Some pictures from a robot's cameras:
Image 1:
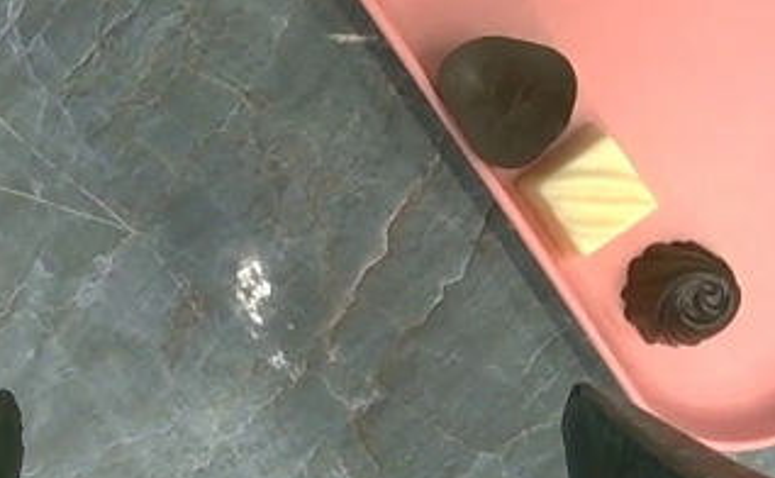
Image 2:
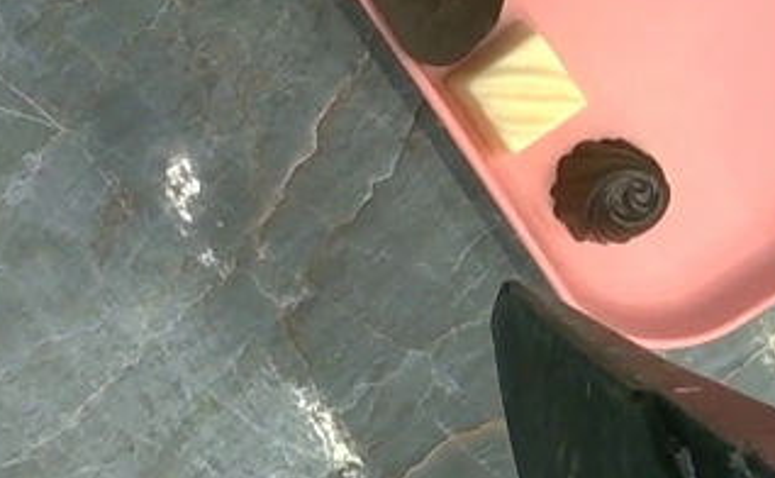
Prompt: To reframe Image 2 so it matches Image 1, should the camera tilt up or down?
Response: Up.

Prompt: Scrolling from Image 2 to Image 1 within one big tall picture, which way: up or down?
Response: Up.

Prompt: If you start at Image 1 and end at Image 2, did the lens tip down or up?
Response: Down.

